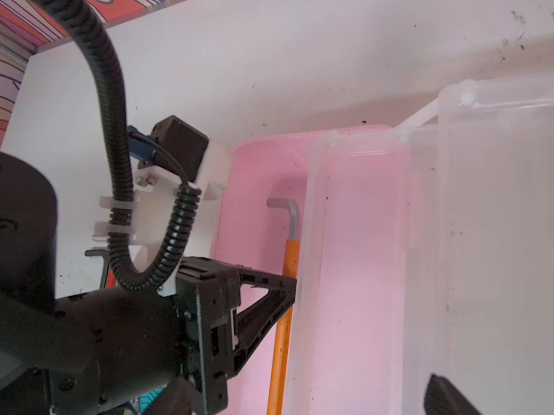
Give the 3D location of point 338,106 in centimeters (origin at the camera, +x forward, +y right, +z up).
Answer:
(34.5, 6.6, 10.0)

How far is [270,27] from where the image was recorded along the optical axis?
422 mm

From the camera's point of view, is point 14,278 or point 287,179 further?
point 287,179

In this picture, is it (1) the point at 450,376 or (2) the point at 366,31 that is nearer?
(1) the point at 450,376

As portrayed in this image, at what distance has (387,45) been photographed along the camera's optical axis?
33.7 cm

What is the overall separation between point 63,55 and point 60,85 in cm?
6.6

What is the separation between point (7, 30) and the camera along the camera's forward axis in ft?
2.272

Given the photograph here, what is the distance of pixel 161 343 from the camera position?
17.3 centimetres

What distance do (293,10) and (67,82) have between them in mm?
432

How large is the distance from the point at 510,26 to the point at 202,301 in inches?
13.42

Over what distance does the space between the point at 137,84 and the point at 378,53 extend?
36.0 cm

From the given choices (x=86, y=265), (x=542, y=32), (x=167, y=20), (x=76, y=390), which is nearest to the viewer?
(x=76, y=390)

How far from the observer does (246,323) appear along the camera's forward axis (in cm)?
22.7

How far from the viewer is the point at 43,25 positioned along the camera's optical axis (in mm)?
667

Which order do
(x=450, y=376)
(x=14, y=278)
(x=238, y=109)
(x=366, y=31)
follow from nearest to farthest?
(x=14, y=278) → (x=450, y=376) → (x=366, y=31) → (x=238, y=109)

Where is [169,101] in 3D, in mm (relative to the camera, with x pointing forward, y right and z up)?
(472, -148, 137)

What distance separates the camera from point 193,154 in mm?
198

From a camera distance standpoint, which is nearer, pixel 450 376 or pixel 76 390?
pixel 76 390

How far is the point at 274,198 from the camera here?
34.5 cm

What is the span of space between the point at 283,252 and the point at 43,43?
0.718 meters

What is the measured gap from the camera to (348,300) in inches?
8.16

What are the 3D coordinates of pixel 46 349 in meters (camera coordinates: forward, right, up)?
(0.118, -0.077, -0.045)

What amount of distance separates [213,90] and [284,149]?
0.651 ft
